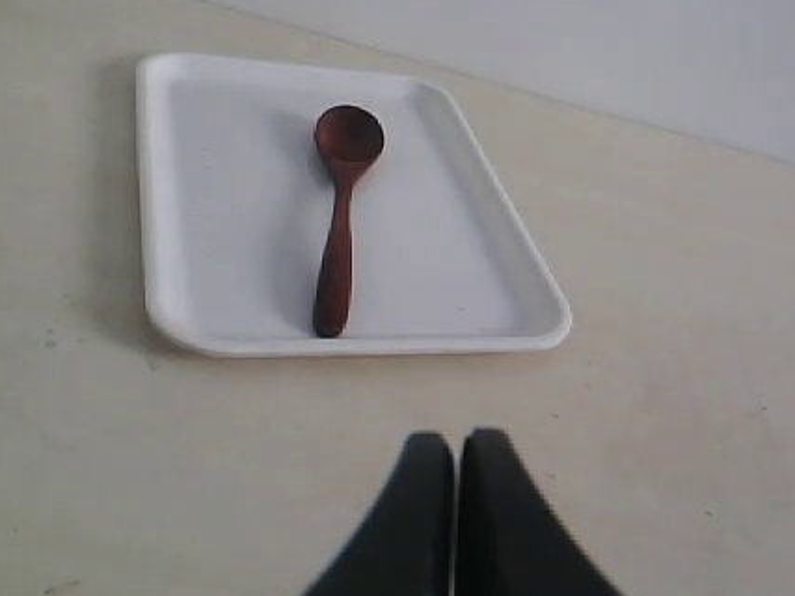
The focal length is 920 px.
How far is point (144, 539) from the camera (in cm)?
30.6
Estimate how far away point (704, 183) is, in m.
0.64
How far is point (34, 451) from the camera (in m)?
0.32
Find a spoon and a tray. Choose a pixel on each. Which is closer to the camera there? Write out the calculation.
Spoon: at (350, 140), depth ~ 52.4 cm
Tray: at (451, 272), depth ~ 47.0 cm
Comparison: 47.0 < 52.4
Closer to the camera: tray
